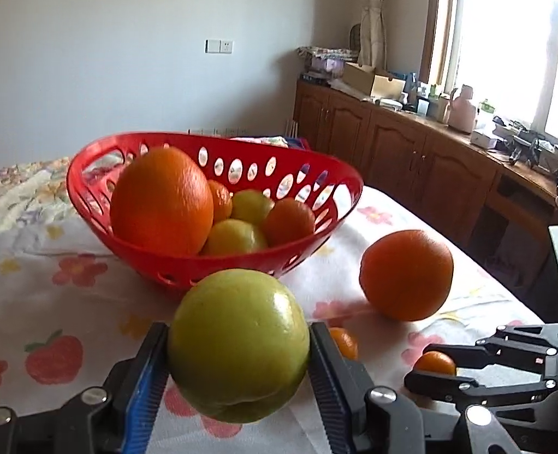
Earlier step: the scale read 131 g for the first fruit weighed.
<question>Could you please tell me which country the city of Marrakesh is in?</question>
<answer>Marrakesh is in Morocco.</answer>
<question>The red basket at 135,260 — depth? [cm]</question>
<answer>roughly 19.7 centimeters</answer>
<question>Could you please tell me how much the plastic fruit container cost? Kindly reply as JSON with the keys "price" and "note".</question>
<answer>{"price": null, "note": "The price can't be told from the photo."}</answer>
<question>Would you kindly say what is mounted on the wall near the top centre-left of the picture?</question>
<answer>A pair of white switch or socket plates</answer>
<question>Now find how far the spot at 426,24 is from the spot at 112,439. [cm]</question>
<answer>roughly 220.3 centimeters</answer>
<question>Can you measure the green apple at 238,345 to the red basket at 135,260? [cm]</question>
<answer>roughly 13.3 centimeters</answer>
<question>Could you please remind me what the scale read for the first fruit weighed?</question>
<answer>131 g</answer>
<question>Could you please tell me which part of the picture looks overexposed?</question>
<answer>The window at upper right</answer>
